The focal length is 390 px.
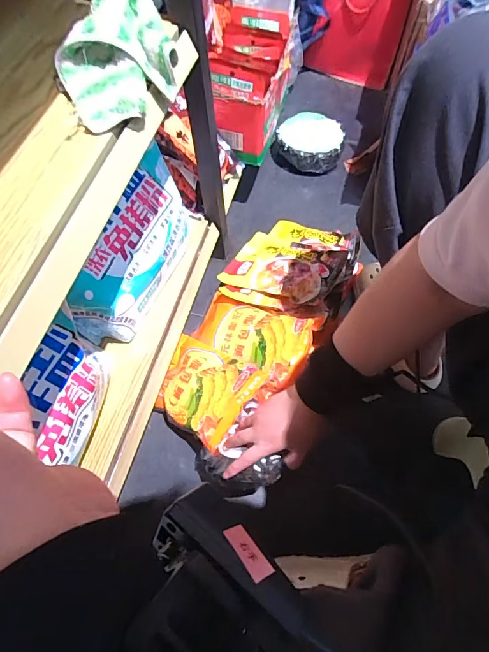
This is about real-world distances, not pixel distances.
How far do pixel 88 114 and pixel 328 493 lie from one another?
2.140 feet

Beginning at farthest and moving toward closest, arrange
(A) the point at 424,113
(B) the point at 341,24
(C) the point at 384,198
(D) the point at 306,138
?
(B) the point at 341,24 → (D) the point at 306,138 → (C) the point at 384,198 → (A) the point at 424,113

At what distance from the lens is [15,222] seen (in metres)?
0.344

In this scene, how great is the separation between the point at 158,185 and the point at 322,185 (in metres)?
0.535

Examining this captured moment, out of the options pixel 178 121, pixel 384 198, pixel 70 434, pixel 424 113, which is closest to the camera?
pixel 424 113

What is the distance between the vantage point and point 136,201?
601 millimetres

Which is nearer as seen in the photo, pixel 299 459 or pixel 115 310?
pixel 299 459

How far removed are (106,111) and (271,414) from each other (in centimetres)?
38.9

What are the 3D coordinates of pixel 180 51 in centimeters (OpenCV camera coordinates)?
(-7.6, -33.2, 50.5)

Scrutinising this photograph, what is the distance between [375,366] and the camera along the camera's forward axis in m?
0.413

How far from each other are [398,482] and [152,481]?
445 mm

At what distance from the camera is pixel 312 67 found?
1270mm

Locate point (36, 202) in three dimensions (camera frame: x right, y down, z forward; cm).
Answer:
(-17.7, -10.4, 35.4)

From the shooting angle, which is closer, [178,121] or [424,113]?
[424,113]

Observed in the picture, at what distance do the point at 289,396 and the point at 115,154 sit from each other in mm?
342

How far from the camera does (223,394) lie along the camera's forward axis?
2.020ft

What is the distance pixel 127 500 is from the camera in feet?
2.073

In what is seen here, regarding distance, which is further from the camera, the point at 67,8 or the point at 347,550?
the point at 347,550

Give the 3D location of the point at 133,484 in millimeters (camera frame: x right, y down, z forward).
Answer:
(-184, 268, 646)

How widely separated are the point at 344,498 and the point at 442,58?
2.097 feet

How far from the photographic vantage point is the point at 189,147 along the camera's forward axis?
73.3cm

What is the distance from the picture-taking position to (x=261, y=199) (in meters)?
0.977

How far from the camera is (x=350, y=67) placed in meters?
1.232
